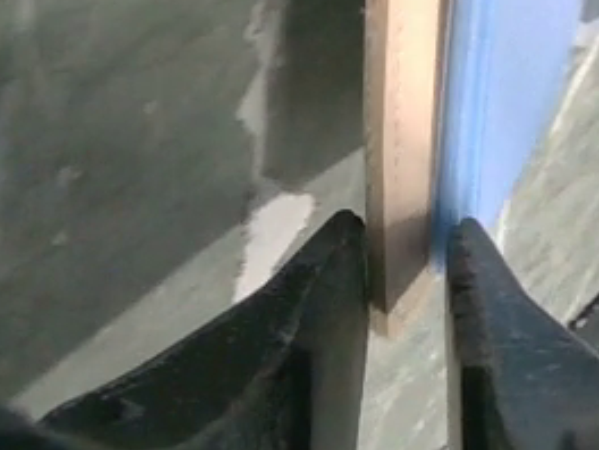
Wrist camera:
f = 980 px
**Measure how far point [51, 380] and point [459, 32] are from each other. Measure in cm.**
7.2 cm

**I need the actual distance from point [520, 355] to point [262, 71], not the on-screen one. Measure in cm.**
6.4 cm

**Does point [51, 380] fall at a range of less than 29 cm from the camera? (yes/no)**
yes

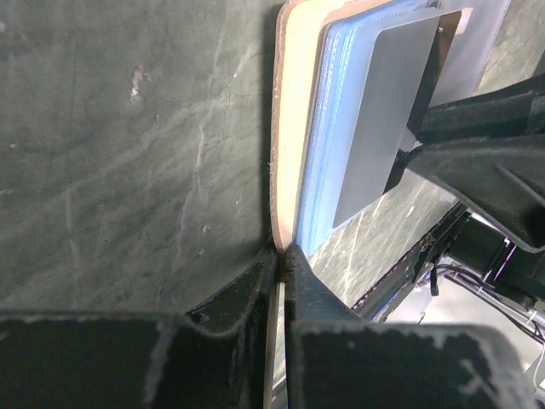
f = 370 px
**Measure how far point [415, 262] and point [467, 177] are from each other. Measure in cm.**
29.0 cm

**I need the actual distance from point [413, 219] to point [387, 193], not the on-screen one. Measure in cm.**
9.9 cm

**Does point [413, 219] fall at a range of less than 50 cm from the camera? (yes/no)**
yes

